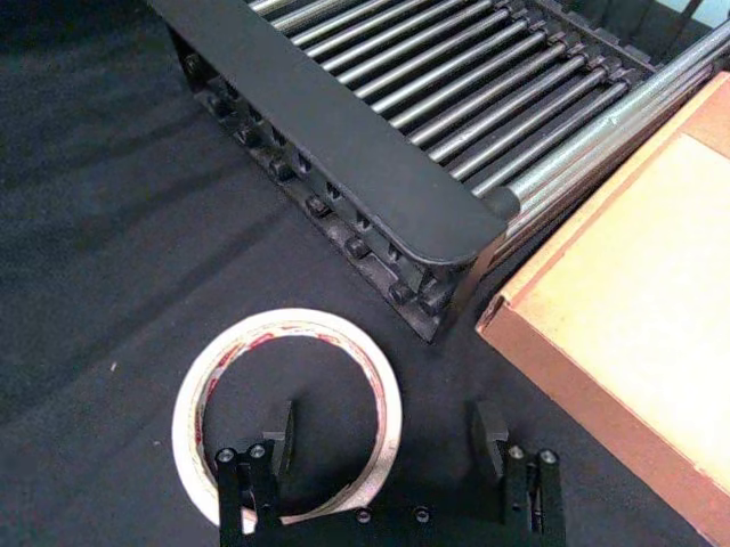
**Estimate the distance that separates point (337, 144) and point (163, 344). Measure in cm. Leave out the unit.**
12.6

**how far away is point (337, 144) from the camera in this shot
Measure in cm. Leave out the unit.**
14.9

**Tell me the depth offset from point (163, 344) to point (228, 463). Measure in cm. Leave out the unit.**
-5.6

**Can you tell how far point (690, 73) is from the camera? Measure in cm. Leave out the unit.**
20.5

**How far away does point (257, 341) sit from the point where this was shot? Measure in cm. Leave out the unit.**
20.5

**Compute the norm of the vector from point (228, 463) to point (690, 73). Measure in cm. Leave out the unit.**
25.6

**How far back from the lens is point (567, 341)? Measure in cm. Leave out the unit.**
20.9

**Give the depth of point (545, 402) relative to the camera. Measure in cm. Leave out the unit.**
19.6

